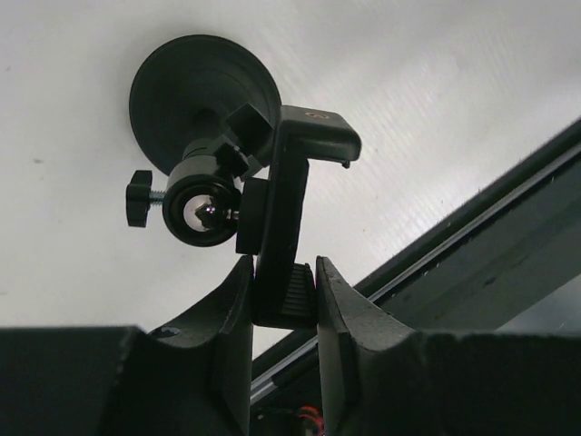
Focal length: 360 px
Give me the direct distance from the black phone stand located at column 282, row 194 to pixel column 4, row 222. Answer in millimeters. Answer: 293 millimeters
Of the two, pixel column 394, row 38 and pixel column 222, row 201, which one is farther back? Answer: pixel column 394, row 38
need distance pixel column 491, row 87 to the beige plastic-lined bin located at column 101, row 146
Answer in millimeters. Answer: I don't see any beige plastic-lined bin in this image.
